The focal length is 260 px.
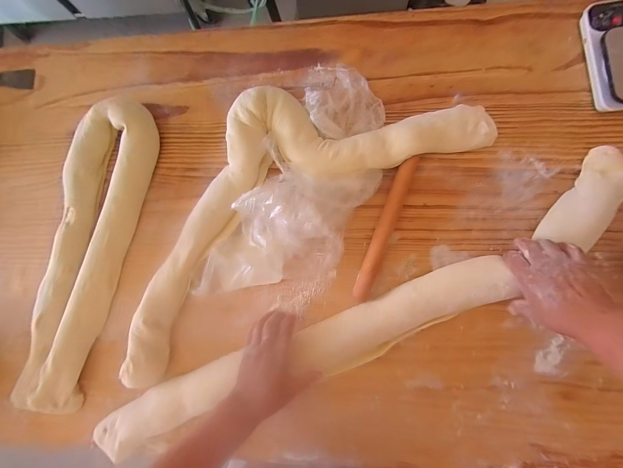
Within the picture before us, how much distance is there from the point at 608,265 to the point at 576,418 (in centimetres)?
24.0

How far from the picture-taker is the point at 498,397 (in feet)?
1.363

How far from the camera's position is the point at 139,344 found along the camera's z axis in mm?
435

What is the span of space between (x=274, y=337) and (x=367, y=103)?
1.372 feet

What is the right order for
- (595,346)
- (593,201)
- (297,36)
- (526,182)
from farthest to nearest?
1. (297,36)
2. (526,182)
3. (593,201)
4. (595,346)

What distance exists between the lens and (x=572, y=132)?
0.439m

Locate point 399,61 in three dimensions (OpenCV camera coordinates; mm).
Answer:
(155, -303, 462)

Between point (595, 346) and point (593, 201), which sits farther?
point (593, 201)

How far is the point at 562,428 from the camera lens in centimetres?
39.9

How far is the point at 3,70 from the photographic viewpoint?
1.863 feet

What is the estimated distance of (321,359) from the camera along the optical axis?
1.292 feet

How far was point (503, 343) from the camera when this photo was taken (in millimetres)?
425

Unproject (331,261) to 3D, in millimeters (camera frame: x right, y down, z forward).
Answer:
(34, 46, 436)

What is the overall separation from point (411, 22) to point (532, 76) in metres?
0.226

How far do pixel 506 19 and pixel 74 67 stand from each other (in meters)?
0.827

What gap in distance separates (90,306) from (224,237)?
27.9 cm

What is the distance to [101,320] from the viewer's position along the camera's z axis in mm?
489

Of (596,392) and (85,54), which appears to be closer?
(596,392)

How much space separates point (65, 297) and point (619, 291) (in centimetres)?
94.8

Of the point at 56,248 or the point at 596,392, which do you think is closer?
the point at 596,392

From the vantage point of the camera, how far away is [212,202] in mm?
442

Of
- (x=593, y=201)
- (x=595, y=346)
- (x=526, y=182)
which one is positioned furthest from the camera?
(x=526, y=182)

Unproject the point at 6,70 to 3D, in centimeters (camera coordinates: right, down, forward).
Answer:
(-66.8, -35.8, 57.4)
